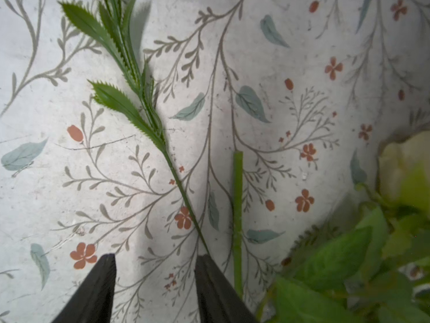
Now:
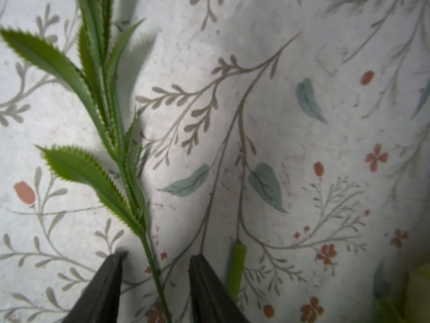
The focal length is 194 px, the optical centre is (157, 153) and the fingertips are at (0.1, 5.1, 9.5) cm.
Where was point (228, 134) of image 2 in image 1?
[214, 67]
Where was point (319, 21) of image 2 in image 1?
out of view
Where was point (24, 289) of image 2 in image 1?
[83, 207]
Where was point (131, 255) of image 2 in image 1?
[157, 171]
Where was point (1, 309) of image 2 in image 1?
[69, 225]
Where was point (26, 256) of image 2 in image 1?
[82, 182]
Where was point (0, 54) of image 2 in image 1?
[46, 34]
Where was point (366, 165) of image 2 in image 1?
[326, 76]
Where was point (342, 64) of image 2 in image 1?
out of view
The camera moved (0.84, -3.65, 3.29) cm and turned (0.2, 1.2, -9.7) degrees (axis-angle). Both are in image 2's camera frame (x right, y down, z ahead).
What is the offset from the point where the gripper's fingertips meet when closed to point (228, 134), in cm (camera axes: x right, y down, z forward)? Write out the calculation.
Match in image 1: (214, 67)
Lens distortion: small, but non-square pixels can throw off triangulation
Depth by eye ≈ 9.5 cm
Right of the camera = (x − centre x) × depth / focal length = (228 − 157) × 9.5 / 194 = 3.5 cm
Down from the camera = (y − centre y) × depth / focal length = (134 − 153) × 9.5 / 194 = -0.9 cm
From the fingertips = (right, down, depth) − fingertips = (3.5, -0.9, 9.5) − (0.1, 5.1, 9.5) = (3.4, -6.0, 0.0) cm
Is that point where the fingertips would close? no
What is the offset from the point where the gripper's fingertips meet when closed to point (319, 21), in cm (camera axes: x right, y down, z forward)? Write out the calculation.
Match in image 1: out of view, so can't triangulate
Depth by eye ≈ 9.2 cm
Right of the camera ≈ 7.7 cm
Down from the camera ≈ -5.9 cm
From the fingertips = (right, down, depth) − fingertips = (7.7, -5.9, 9.2) − (0.1, 5.1, 9.5) = (7.6, -11.0, -0.3) cm
Is that point where the fingertips would close? no
